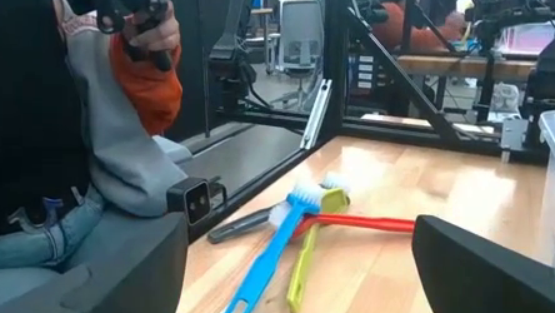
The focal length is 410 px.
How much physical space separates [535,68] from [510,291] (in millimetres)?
667

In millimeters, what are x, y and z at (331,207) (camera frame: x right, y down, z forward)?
(65, 61, 493)

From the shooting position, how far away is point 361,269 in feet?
1.286

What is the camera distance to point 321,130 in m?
0.827

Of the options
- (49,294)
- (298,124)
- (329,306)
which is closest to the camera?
(49,294)

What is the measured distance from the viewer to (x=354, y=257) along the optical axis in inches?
16.15

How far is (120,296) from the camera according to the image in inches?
2.65

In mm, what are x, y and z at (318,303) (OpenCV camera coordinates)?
(35, 127, 348)

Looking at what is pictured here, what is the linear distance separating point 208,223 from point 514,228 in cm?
35.8

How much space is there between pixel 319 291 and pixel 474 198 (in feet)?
0.991

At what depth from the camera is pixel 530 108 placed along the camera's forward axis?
64.3 cm

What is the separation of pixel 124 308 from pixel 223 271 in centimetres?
33.4

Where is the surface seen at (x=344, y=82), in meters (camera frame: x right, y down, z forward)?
(0.135, -0.151, 0.841)

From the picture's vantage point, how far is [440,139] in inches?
29.02

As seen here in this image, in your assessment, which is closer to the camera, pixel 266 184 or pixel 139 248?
pixel 139 248

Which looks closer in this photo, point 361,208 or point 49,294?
point 49,294

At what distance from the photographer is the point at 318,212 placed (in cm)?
45.4

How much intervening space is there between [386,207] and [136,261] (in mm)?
490

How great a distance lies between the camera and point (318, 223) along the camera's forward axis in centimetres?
45.3

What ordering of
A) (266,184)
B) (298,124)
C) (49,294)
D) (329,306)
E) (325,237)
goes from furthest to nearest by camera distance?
(298,124), (266,184), (325,237), (329,306), (49,294)

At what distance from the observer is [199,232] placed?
1.493ft

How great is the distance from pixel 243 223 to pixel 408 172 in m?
0.311

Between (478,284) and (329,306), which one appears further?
(329,306)
